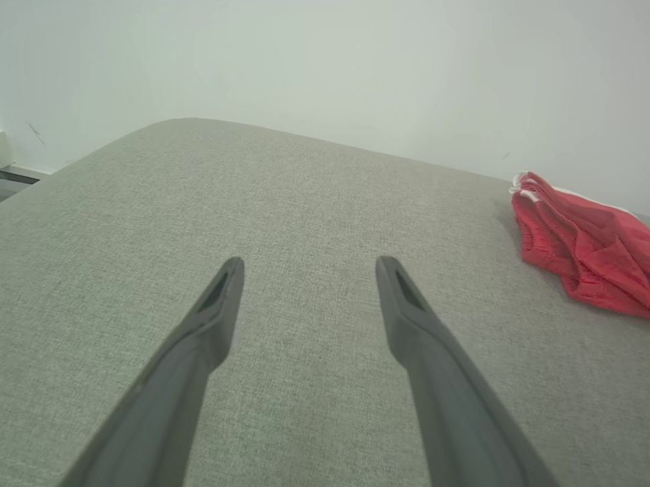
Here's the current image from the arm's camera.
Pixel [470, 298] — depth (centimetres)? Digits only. 25.5
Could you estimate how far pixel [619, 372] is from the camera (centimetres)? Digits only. 22.8
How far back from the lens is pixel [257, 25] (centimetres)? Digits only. 58.0
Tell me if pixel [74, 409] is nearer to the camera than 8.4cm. No.
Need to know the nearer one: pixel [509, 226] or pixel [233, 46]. pixel [509, 226]
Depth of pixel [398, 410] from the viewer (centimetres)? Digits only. 18.8
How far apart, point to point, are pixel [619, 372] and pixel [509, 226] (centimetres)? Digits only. 16.3
